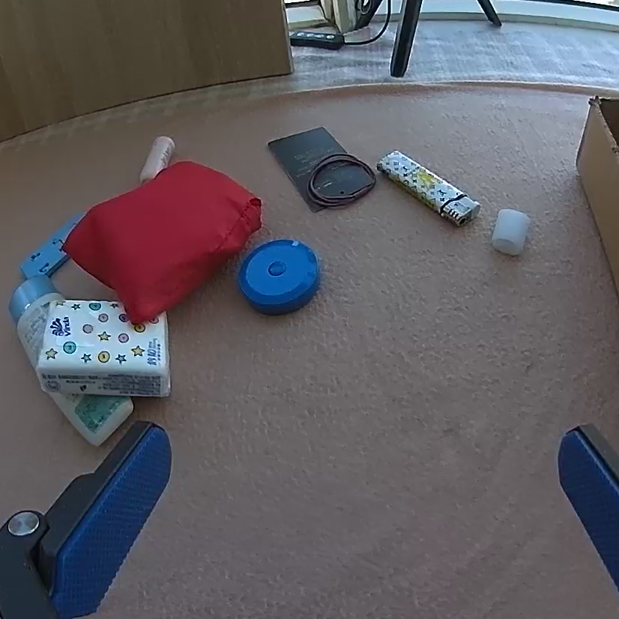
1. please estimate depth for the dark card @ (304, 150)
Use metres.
0.358 metres
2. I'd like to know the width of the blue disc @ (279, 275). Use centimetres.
5.0 centimetres
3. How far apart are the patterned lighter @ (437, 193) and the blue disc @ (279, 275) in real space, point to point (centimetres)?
11.8 centimetres
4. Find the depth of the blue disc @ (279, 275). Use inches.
10.7 inches
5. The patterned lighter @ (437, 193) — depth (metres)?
0.304 metres
